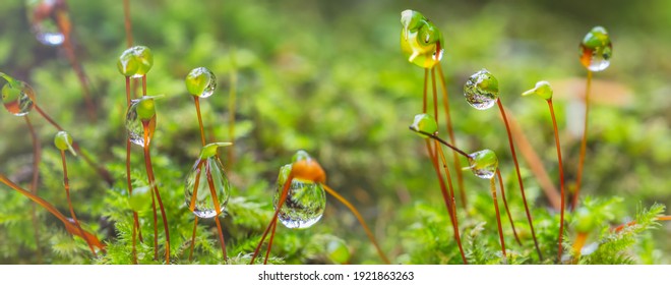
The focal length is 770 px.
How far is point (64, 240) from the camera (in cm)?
5.3
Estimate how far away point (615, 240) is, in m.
0.05
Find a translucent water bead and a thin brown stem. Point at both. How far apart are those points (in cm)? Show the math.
Translucent water bead: pixel (207, 184), depth ≈ 4.7 cm
Thin brown stem: pixel (560, 176), depth ≈ 5.0 cm
Offset in the image plane ≈ 2.2 cm
Depth offset = 5.0 - 4.7 = 0.3 cm
Distance = sqrt(offset in the image plane^2 + depth offset^2) = sqrt(2.2^2 + 0.3^2) = 2.2 cm
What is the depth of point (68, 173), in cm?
6.0
